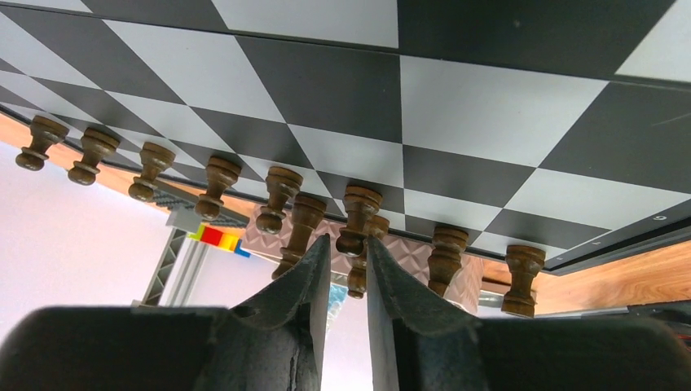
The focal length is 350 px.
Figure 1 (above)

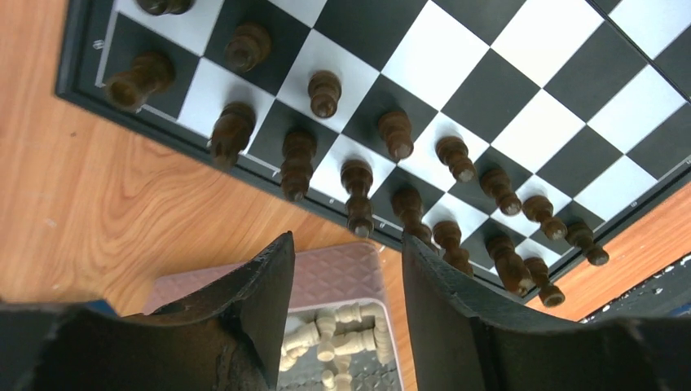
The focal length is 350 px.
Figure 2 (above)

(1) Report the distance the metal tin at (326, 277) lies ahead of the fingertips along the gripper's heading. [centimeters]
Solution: Around 2.3 cm
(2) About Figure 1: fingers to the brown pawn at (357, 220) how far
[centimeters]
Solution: Around 1.0 cm
